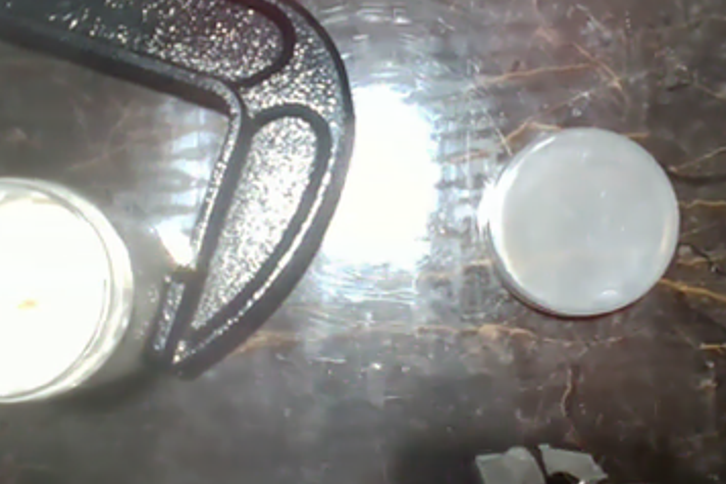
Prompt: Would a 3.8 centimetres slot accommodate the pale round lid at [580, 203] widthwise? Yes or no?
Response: no

